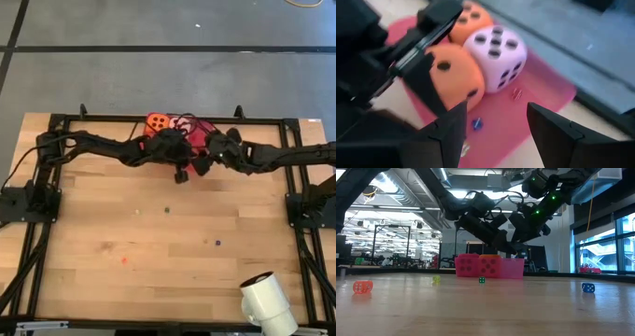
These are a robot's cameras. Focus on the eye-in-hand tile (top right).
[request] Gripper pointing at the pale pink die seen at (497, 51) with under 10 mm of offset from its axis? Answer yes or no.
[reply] no
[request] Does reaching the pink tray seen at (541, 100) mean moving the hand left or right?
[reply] In this image, the pink tray seen at (541, 100) sits on the gripper's right.
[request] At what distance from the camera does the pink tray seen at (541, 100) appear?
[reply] Measured from the camera, the pink tray seen at (541, 100) is 265 mm away.
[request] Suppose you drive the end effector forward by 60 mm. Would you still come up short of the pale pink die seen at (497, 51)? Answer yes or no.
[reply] yes
